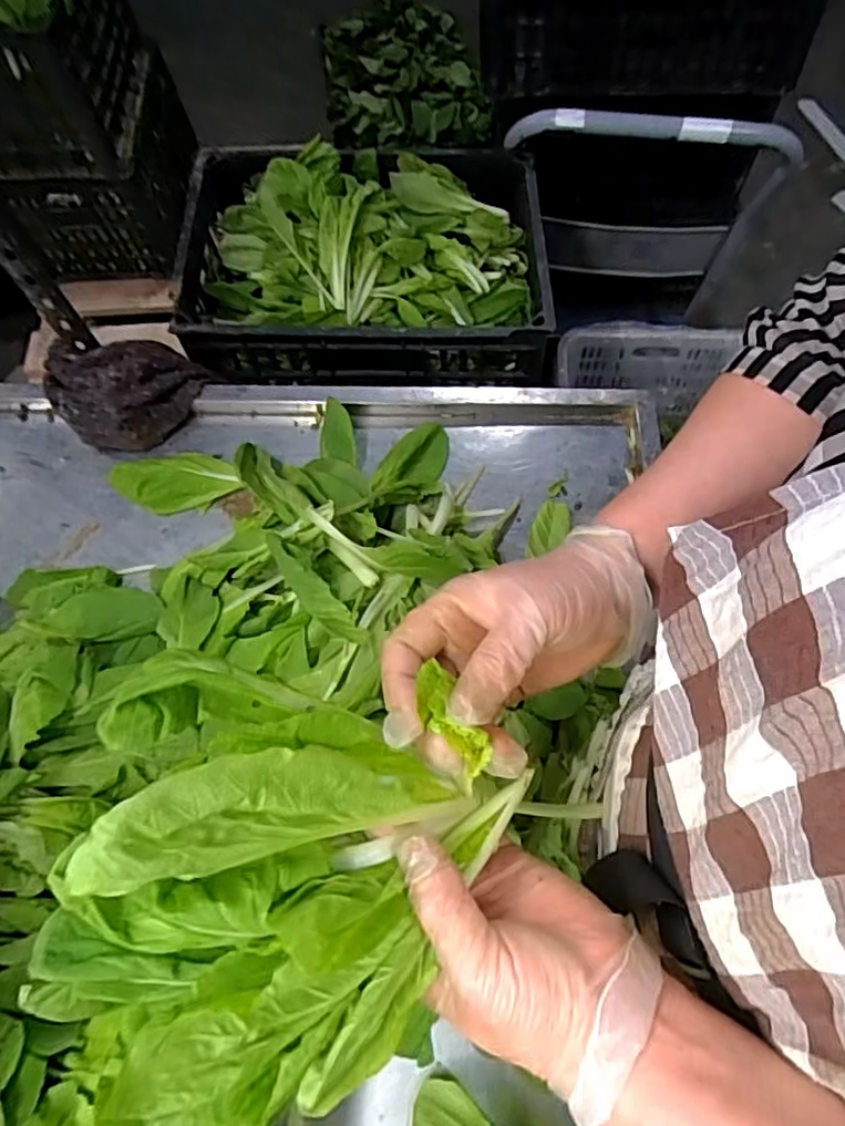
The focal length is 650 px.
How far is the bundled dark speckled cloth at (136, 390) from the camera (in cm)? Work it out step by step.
Edge pixels: (43, 382), (208, 382)
Actual span ≈ 15.2 cm
Span in pixels = 208 - 43 = 165 px
Depth = focal length × actual span / span in pixels = 650 × 15.2 / 165 = 59.9 cm
